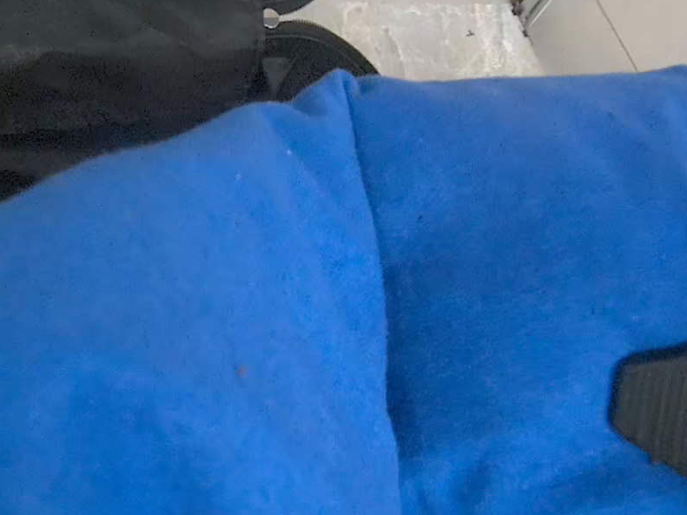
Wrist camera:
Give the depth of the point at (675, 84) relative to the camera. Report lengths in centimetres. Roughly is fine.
16 cm

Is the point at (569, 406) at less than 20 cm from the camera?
yes

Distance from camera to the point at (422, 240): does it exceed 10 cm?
yes

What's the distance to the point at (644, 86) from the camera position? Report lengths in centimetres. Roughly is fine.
16 cm

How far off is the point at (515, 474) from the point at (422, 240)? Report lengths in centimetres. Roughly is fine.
5 cm

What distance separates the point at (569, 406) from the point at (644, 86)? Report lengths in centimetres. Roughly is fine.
8 cm

